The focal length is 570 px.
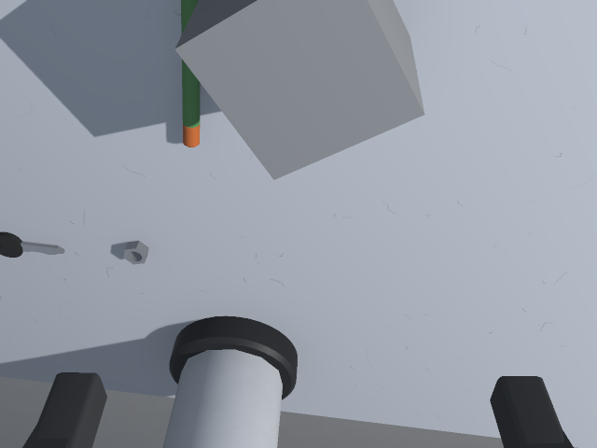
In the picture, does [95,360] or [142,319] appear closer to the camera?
[142,319]

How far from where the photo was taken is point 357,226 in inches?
12.53

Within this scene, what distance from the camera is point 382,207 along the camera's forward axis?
0.31m

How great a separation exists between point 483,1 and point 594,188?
120mm

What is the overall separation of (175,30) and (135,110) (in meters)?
0.05

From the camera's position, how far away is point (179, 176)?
302 millimetres

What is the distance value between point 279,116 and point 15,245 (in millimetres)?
223

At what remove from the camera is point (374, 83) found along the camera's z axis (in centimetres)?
19.0

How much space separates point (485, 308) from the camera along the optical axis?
359 mm

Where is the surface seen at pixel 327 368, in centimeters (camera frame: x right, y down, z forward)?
(2.1, 10.5, 41.5)

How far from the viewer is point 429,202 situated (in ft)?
0.99

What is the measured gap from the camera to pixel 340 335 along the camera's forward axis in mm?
388

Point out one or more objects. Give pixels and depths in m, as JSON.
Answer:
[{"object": "pen", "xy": [189, 88], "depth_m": 0.256}, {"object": "key", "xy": [18, 246], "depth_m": 0.343}, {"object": "cube", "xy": [303, 74], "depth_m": 0.189}, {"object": "nut", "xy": [134, 256], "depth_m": 0.342}]

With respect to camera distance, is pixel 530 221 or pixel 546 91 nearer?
pixel 546 91

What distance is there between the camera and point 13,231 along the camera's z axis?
0.34 meters

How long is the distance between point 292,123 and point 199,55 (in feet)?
0.13

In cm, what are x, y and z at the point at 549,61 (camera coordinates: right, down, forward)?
(10.8, -7.0, 24.6)
